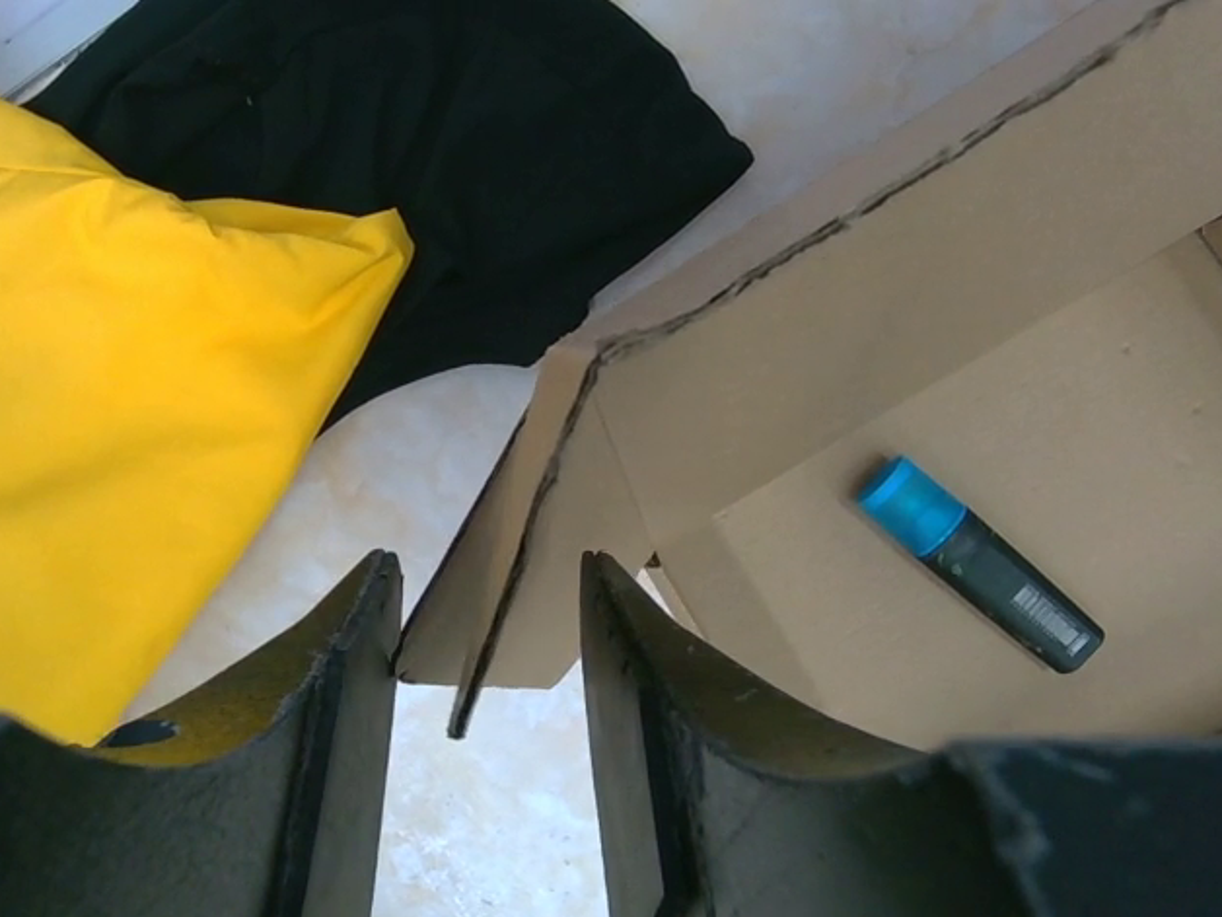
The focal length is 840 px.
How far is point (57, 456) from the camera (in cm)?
32.1
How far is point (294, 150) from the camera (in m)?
0.341
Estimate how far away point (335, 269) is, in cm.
31.1
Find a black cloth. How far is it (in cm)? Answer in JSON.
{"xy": [503, 117], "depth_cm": 34.1}
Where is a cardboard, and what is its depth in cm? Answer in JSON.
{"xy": [1045, 370], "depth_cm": 33.3}
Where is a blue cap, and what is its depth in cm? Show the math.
Location: (903, 497)
Edges: (875, 476), (947, 538)
Apparent size = √((947 − 875)² + (538 − 476)²) = 95 px
Physical size ≈ 3.6 cm
Depth = focal length × physical size / apparent size = 840 × 3.6 / 95 = 31.8 cm
